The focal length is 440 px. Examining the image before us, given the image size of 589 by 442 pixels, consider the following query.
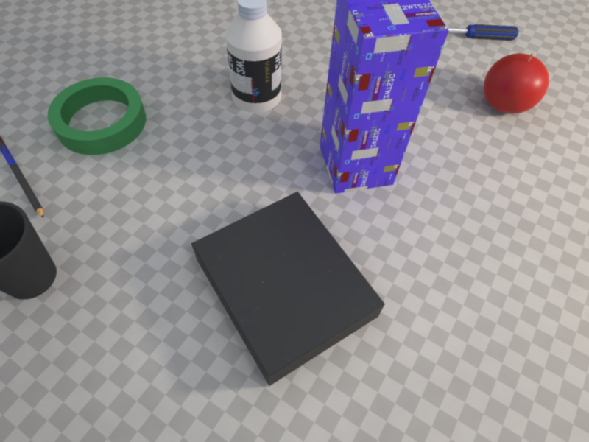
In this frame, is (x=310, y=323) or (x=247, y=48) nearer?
(x=310, y=323)

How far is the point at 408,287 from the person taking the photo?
16.75 inches

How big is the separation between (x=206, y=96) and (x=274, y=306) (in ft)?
1.02

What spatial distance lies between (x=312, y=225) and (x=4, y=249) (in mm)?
285

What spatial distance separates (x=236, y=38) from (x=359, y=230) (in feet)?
0.80

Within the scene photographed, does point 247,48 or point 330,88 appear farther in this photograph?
point 247,48

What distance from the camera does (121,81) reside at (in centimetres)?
53.5

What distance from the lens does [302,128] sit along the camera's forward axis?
1.757 feet

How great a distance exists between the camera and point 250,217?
42.4 cm

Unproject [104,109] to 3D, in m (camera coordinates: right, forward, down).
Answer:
(-0.233, 0.542, -0.137)

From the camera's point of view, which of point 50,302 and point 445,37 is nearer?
point 445,37

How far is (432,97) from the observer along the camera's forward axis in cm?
57.3

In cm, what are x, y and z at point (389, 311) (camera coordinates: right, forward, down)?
(8.8, 41.2, 8.4)

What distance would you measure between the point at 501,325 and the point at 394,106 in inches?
8.81

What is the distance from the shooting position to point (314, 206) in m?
0.47

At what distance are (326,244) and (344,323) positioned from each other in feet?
0.25

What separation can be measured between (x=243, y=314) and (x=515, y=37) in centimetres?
56.3

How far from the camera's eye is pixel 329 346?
386 millimetres

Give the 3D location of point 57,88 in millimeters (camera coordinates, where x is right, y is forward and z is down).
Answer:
(-302, 560, -169)

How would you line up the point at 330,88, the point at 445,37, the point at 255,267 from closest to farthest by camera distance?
1. the point at 445,37
2. the point at 255,267
3. the point at 330,88

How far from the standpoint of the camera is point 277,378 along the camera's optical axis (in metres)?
0.37

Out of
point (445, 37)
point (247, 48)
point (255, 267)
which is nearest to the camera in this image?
point (445, 37)

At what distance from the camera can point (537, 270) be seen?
1.444 feet
